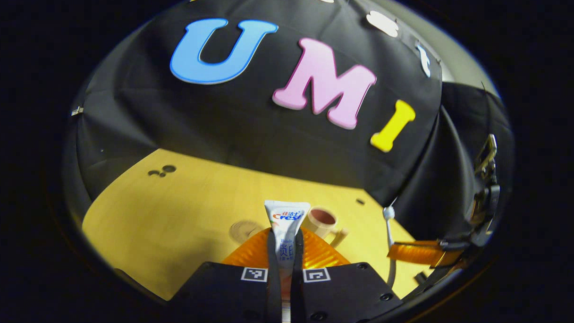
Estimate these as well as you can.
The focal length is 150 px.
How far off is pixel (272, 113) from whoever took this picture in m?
0.479 m
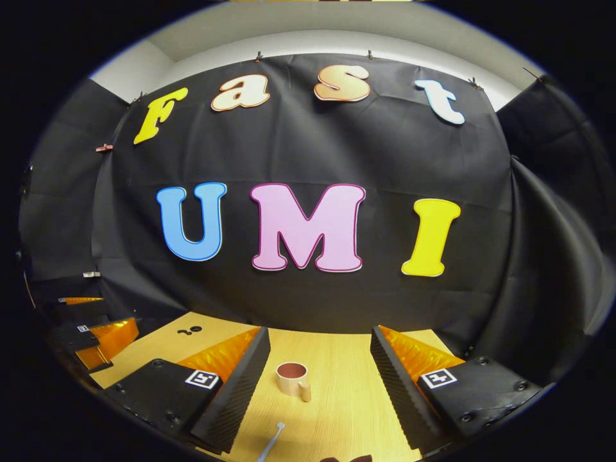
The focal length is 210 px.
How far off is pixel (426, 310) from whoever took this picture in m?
0.626 m
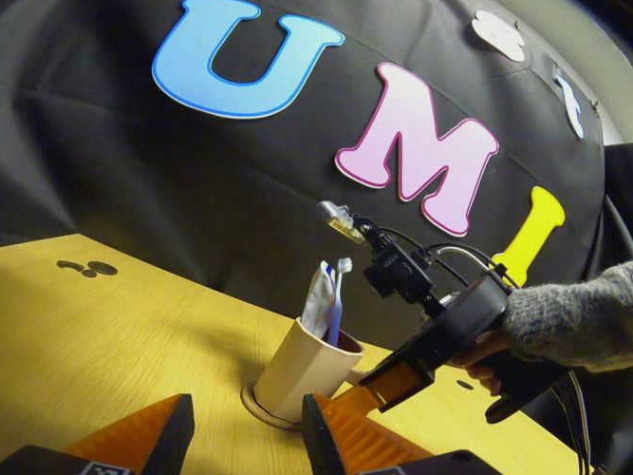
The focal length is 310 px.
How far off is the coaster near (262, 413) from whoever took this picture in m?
0.229 m
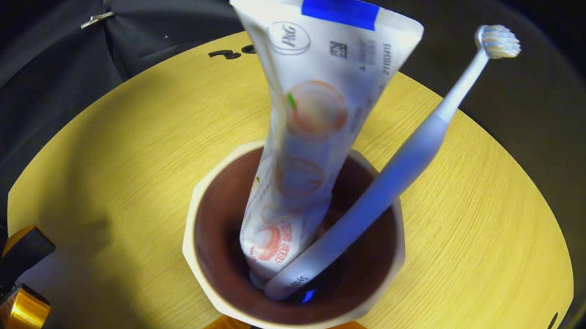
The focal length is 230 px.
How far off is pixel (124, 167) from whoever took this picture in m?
0.218 m
